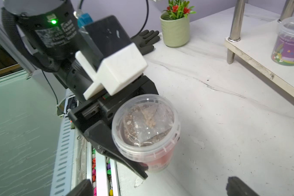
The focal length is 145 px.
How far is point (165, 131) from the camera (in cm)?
13.9
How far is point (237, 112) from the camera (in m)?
0.321
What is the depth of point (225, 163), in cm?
25.9
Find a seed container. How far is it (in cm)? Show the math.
Position in the image: (146, 129)
Edge pixels: (133, 160), (160, 95)
Apparent span = sqrt((160 - 133)**2 + (160 - 95)**2) = 70 px
True span ~ 6.7 cm
Depth = focal length * true span / apparent span = 145 * 6.7 / 70 = 13.9 cm
